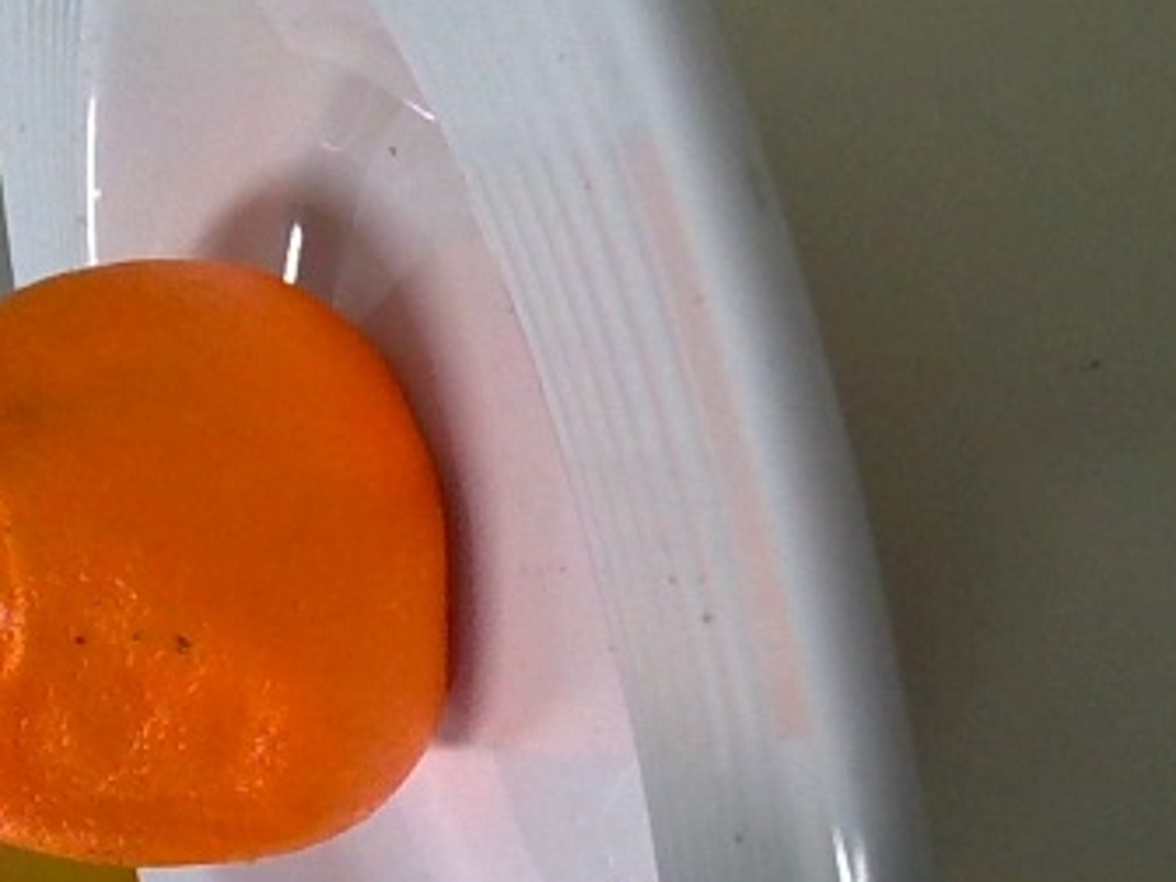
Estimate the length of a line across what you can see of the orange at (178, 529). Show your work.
True size ≈ 6.4 cm
Endpoints: (147, 264), (219, 862)
Size in pixels = √((219 - 147)² + (862 - 264)²) = 602 px
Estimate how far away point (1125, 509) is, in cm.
9.8
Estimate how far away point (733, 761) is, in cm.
6.7
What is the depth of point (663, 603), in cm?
7.1
